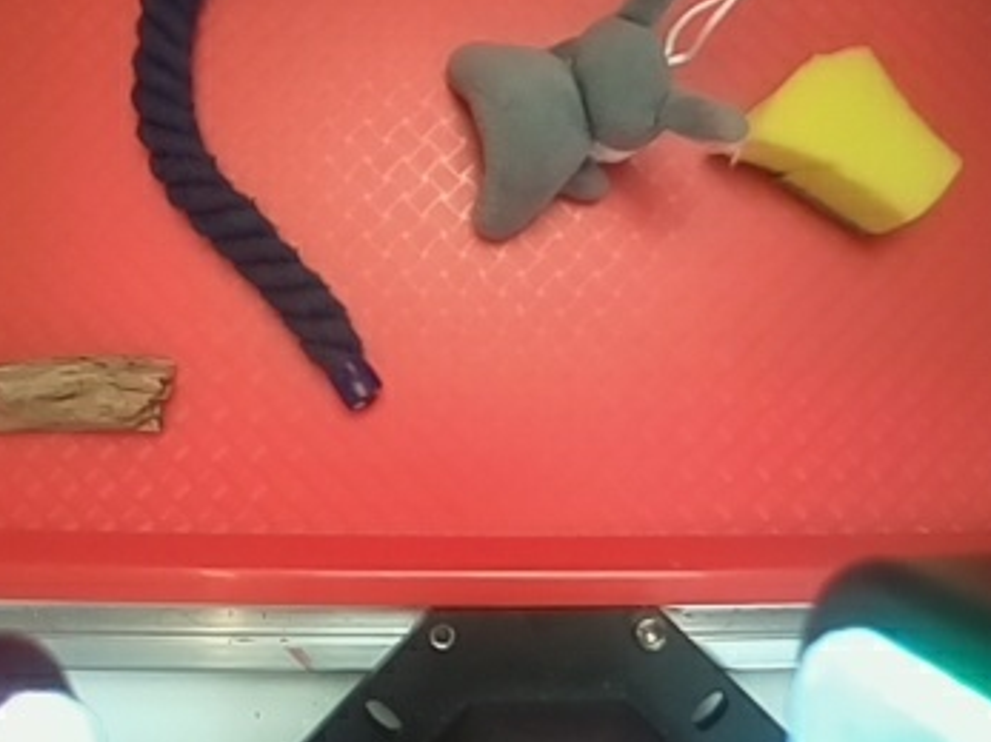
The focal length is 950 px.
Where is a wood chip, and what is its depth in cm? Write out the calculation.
Position in the image: (67, 395)
Edges: (65, 358), (65, 432)
Apparent size = 432 - 358 = 74 px
Actual size ≈ 2.1 cm
Distance = focal length × actual size / apparent size = 950 × 2.1 / 74 = 27.0 cm
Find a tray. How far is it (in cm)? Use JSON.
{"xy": [795, 383], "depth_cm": 28.1}
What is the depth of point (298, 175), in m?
0.283
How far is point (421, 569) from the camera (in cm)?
26.6
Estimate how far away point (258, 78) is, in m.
0.284
